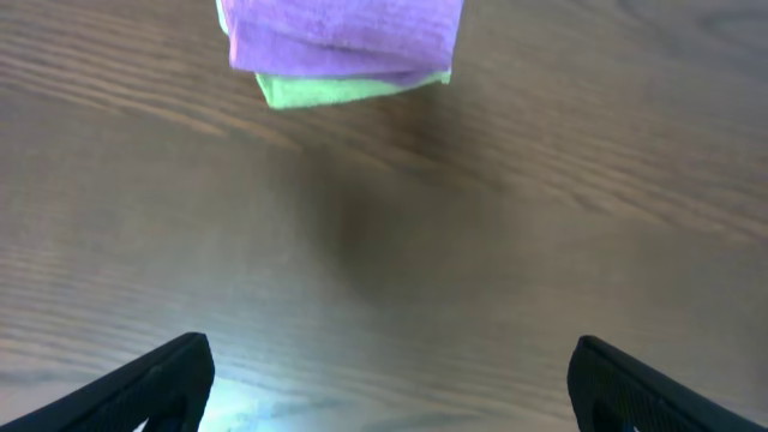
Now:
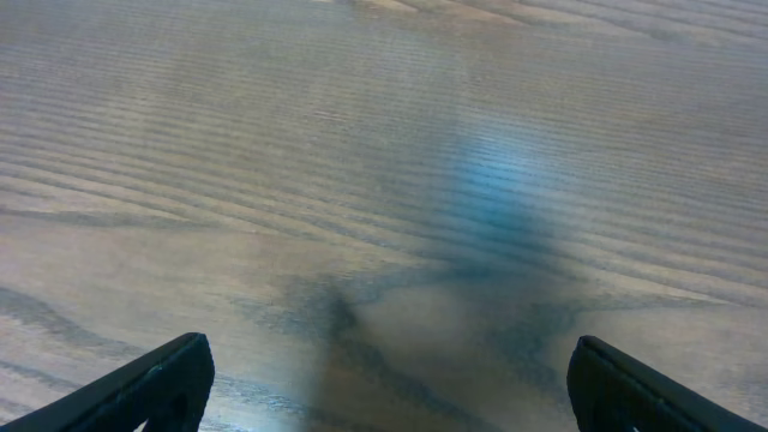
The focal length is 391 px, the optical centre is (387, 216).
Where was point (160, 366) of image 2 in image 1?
on the gripper
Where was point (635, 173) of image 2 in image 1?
[451, 319]
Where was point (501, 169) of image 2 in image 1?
[356, 319]
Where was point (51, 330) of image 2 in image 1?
out of view
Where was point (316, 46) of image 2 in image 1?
[211, 191]
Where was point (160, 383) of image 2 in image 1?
on the gripper
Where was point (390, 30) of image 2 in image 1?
[278, 176]
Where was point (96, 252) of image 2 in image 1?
[21, 406]
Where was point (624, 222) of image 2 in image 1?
[436, 360]
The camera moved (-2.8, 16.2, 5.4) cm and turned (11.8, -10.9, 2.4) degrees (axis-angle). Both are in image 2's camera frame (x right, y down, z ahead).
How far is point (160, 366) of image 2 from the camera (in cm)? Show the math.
Match in image 1: it moves with the camera, so can't triangulate
Estimated depth ≈ 7.6 cm
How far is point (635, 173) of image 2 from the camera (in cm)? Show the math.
Match in image 1: (451, 319)
Lens distortion: small
Without the rotation = (451, 319) rotated by (-11.8, 10.9, -2.4) degrees = (547, 415)
Shift in y = 415 - 173 = 242 px
Pixels from centre = 415 - 216 = 199 px
Depth = (focal length * move down - pixels from centre * move ahead) / shift = (391 * 16.2 - 199 * 5.4) / 242 = (6334.2 - 1074.6) / 242 = 5259.6 / 242 = 21.7 cm
